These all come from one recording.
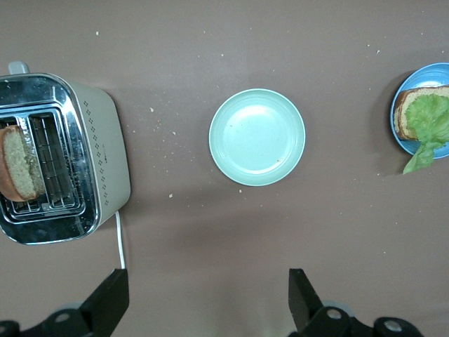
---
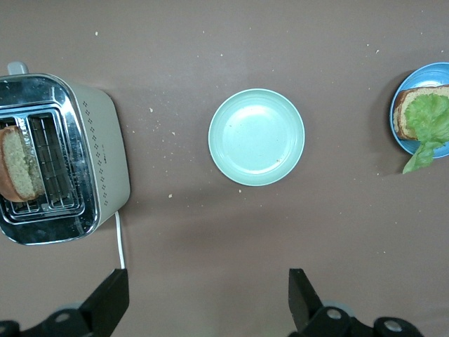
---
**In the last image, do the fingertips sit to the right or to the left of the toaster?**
right

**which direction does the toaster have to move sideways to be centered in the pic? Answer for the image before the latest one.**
right

